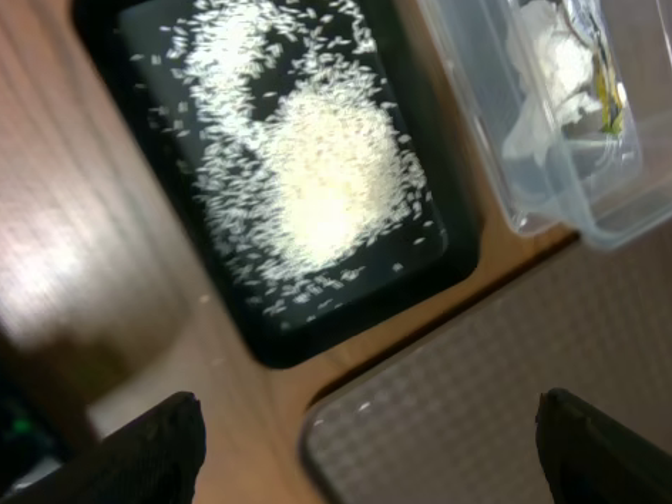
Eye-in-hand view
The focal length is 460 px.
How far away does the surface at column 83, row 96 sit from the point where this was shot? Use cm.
Roughly 30.9 cm from the viewpoint.
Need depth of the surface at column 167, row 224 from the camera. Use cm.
Close to 33.4 cm.
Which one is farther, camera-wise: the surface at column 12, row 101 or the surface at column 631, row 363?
The farther one is the surface at column 631, row 363.
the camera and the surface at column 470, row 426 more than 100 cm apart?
Nope.
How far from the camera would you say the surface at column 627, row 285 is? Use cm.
41.9 cm or so.
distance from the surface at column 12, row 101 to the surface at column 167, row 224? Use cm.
approx 11.8 cm
